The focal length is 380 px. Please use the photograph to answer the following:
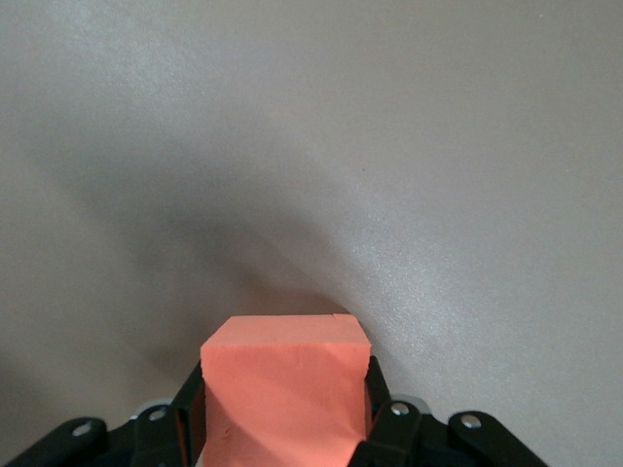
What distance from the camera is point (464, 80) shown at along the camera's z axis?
0.191 metres

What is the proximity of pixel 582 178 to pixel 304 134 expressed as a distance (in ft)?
0.469

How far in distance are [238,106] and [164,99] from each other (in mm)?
38

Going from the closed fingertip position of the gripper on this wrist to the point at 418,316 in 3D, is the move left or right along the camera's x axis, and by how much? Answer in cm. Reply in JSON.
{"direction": "right", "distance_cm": 6.3}

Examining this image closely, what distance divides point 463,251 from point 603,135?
93mm

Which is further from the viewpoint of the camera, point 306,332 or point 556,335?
point 556,335

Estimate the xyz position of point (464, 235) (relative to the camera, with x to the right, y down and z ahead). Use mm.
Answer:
(76, 0, 189)

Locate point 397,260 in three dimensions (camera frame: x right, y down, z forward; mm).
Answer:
(42, 13, 189)

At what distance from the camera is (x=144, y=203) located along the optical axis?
0.624 ft

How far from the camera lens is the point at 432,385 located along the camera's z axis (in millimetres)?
187

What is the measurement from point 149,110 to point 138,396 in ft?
0.476

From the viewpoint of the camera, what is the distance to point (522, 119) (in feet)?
0.623

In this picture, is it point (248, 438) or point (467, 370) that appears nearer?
point (248, 438)

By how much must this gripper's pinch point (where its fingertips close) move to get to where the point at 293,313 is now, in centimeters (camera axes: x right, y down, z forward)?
(0.1, -2.0, 2.4)

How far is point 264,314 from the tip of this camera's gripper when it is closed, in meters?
0.034

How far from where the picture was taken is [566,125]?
19.0 centimetres

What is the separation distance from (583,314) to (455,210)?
3.27 inches

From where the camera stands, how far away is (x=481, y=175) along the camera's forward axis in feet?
0.621

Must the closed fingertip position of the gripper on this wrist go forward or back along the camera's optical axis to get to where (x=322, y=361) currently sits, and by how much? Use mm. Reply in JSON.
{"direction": "back", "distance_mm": 30}

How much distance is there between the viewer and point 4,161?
19.1 centimetres

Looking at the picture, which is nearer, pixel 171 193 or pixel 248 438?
pixel 248 438

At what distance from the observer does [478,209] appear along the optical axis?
0.620ft

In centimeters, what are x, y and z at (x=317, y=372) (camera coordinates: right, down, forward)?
(0.1, 4.9, 13.3)

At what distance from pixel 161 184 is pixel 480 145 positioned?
6.42 inches

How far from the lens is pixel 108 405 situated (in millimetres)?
188
